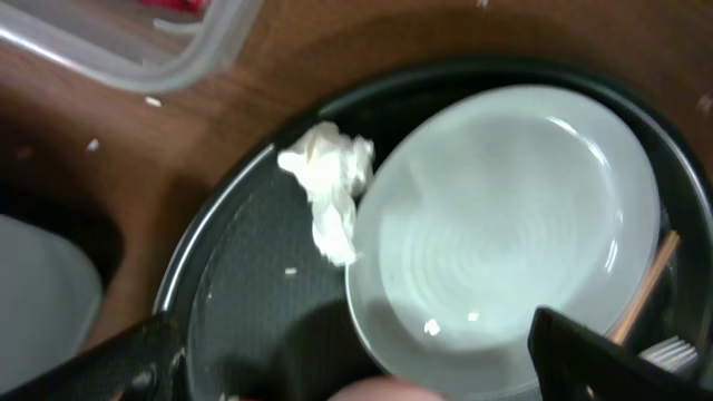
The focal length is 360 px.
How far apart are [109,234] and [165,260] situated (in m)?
0.030

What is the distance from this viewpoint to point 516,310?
0.237 m

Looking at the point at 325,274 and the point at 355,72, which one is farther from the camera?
the point at 325,274

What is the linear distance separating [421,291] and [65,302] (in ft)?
0.629

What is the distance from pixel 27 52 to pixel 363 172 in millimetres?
159

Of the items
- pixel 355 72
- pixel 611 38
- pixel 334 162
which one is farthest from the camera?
pixel 611 38

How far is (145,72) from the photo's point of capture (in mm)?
83

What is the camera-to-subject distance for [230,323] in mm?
206

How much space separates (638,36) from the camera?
209 millimetres

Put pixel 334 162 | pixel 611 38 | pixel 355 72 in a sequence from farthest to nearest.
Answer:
pixel 611 38 > pixel 355 72 > pixel 334 162

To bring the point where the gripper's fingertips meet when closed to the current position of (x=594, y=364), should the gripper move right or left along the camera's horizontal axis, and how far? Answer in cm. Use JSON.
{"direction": "right", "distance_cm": 4.8}

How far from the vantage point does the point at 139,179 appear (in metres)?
0.180

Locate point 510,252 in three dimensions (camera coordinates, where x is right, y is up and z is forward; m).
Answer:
(0.095, -0.032, 0.224)

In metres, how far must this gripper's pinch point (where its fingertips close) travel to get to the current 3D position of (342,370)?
0.152

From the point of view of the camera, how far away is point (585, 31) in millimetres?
202

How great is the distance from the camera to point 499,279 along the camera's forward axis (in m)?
0.228

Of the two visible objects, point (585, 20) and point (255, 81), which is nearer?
point (255, 81)

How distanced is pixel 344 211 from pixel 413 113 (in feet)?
0.224

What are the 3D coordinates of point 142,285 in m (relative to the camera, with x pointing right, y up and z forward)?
(-0.116, -0.046, 0.194)

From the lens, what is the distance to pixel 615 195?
22.1 centimetres

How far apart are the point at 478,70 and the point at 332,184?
0.093m

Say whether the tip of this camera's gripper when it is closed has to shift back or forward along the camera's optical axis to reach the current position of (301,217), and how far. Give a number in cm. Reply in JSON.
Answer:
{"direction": "forward", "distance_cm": 10.2}

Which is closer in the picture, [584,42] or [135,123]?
[135,123]

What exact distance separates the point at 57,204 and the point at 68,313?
0.181ft

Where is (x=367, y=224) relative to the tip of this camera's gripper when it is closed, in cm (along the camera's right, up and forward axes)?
(0.6, 2.1, 9.8)

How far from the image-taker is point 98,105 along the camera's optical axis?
169mm

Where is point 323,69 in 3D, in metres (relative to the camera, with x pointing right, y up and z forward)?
(-0.017, 0.067, 0.183)
